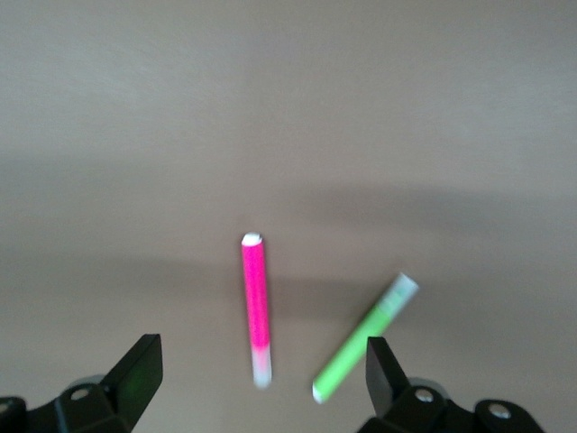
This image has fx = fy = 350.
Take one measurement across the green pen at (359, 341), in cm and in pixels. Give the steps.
Real span ~ 13.4 cm
Opposite edges: (314, 398), (410, 279)
Span in the image = sqrt((410 - 314)**2 + (398 - 279)**2) = 153 px
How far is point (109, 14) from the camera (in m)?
0.24
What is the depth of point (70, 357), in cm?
30.1
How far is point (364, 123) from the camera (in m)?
0.26
